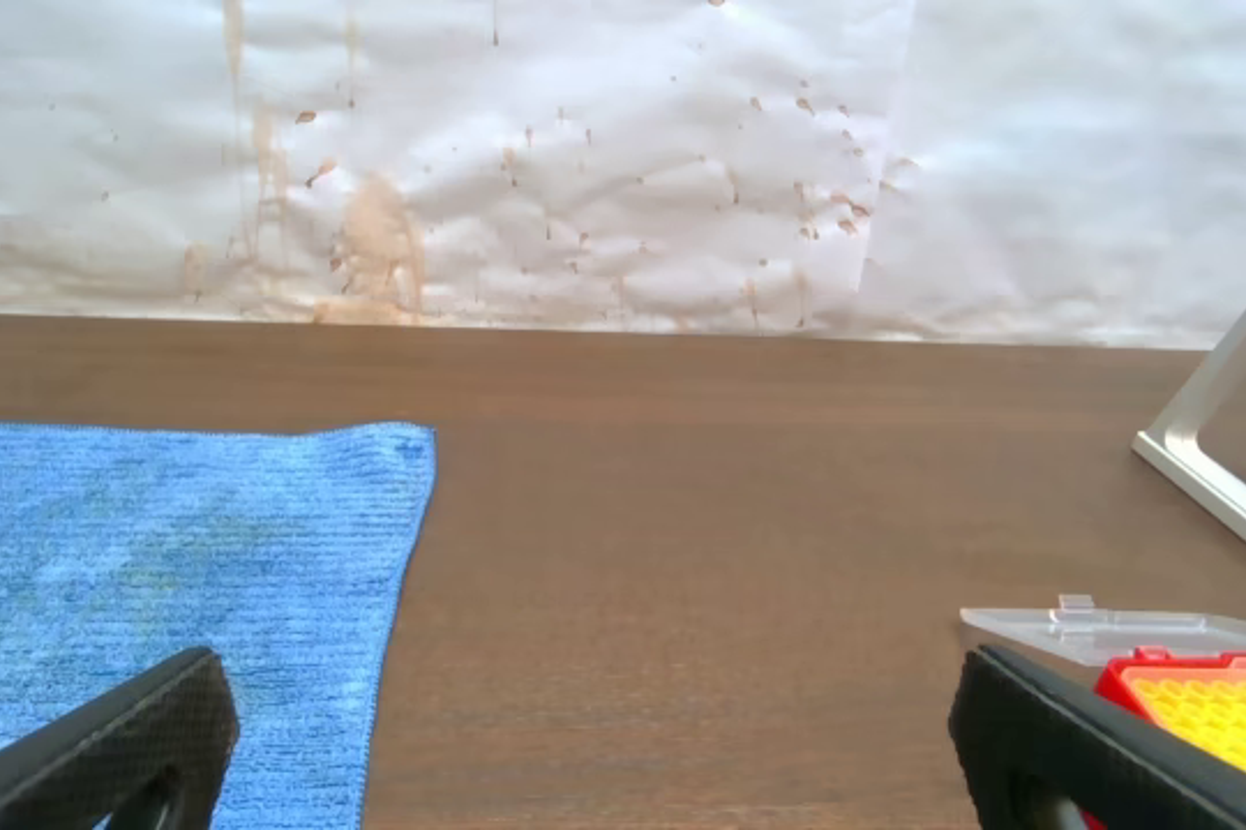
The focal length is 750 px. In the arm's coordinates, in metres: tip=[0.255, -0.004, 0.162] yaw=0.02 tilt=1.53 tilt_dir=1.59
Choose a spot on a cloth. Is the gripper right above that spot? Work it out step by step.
Cloth: at (74, 549)
Spot straight below the gripper: below the picture
Offset right in the picture ≈ -0.249 m
Offset up in the picture ≈ 0.202 m
Picture right, in the arm's axes = (cos(yaw), sin(yaw)) = (cos(0.02), sin(0.02)) = (1.000, 0.020)
Picture up, in the arm's axes = (-sin(yaw), cos(yaw)) = (-0.020, 1.000)
Move = offset right × picture right + offset up × picture up = -0.249 × (1.000, 0.020) + 0.202 × (-0.020, 1.000) = (-0.253, 0.197) m
New position = tip + move = (0.255, -0.004) + (-0.253, 0.197) = (0.002, 0.193) m
Distance to move = √((-0.253)² + 0.197²) = 0.321 m
Lined up (within 0.02 m)? 0.321 ≥ 0.02, so no
